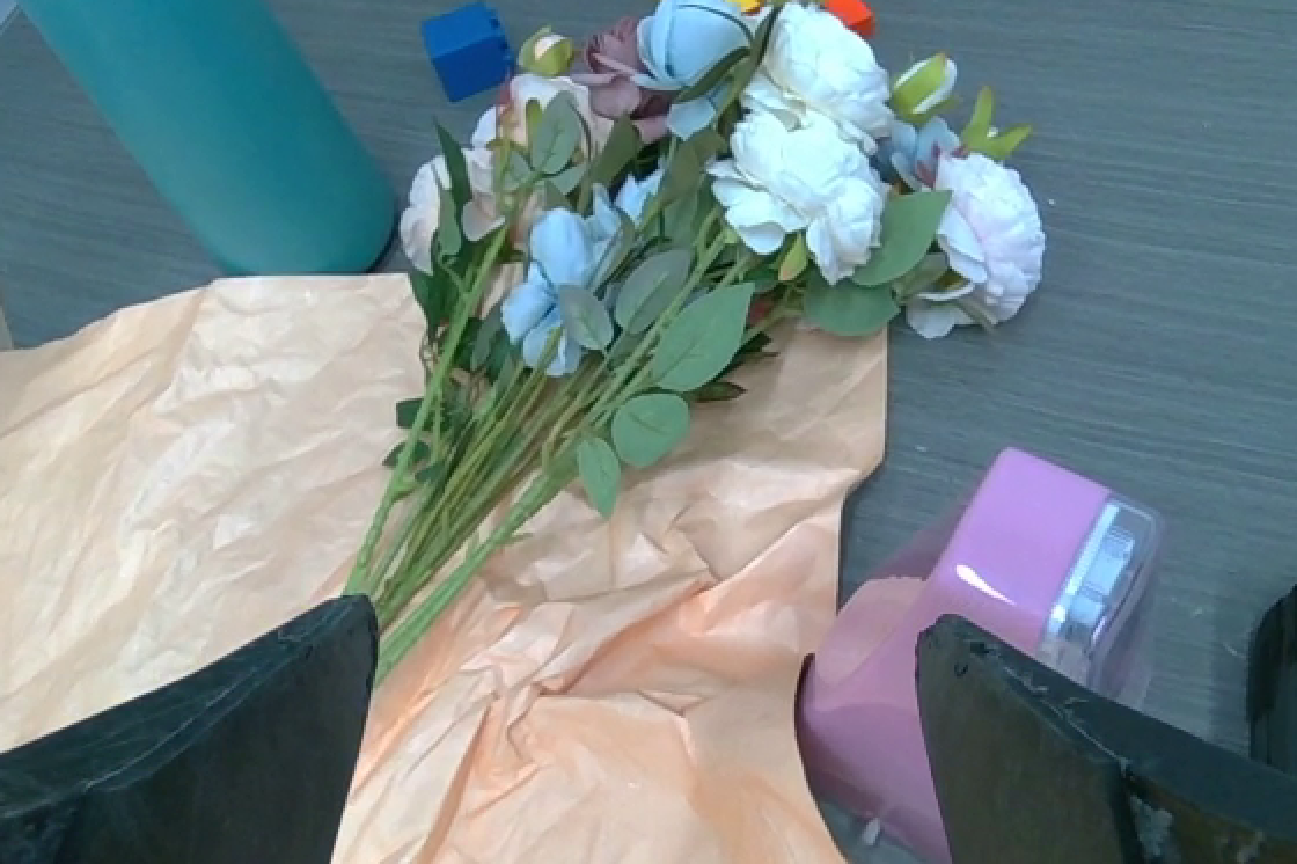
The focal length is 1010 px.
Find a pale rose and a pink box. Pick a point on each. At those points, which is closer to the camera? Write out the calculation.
Pale rose: pixel (800, 181), depth ≈ 38.7 cm
Pink box: pixel (1031, 564), depth ≈ 20.6 cm
Depths: 20.6 < 38.7
Closer to the camera: pink box
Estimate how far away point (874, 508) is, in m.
0.430
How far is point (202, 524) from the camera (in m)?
0.484
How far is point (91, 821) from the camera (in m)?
0.077
